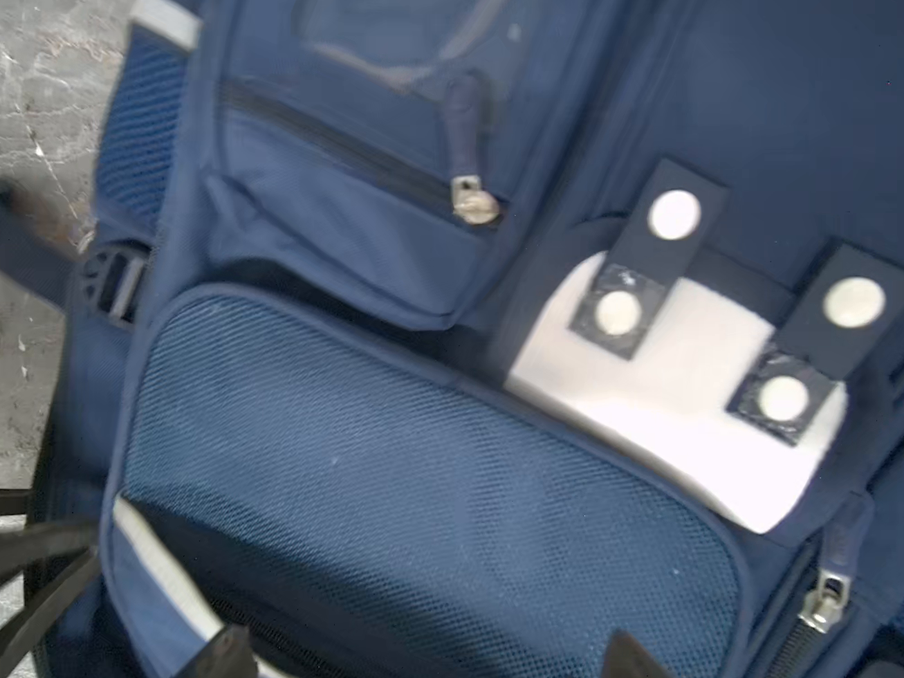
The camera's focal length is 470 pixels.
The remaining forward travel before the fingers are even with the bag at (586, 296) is four inches.
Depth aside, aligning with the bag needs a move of two inches right and two inches up.
